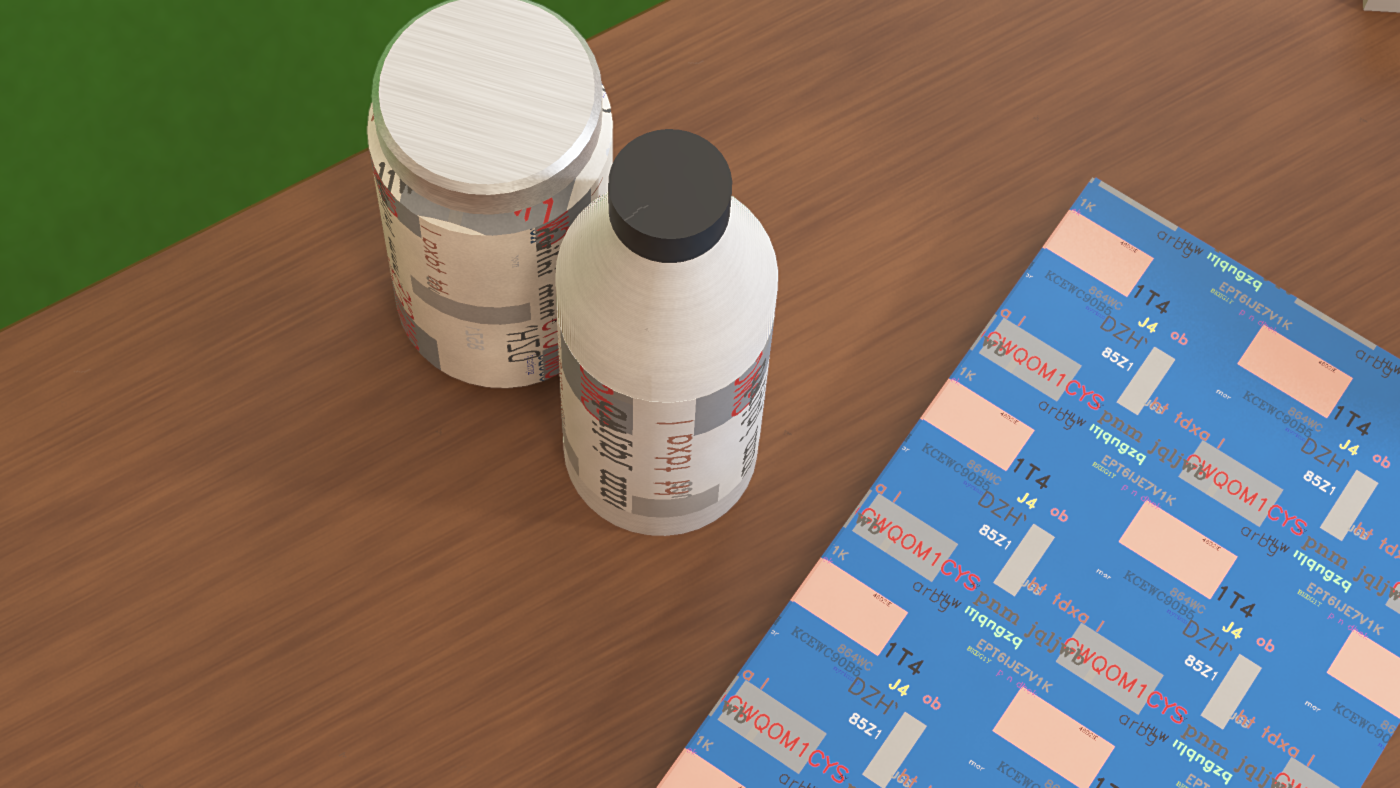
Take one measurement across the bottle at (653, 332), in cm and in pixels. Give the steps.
Physical span ~ 5.5 cm
Edges: (558, 332), (772, 332)
Apparent span = 772 - 558 = 214 px
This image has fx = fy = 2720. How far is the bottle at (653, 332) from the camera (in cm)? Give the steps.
Distance = focal length * physical span / apparent span = 2720 * 5.5 / 214 = 69.9 cm
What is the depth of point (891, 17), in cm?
86.9
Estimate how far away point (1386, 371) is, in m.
0.80
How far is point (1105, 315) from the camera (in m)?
0.80
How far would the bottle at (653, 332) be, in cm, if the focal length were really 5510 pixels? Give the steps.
Distance = focal length * physical span / apparent span = 5510 * 5.5 / 214 = 141.6 cm
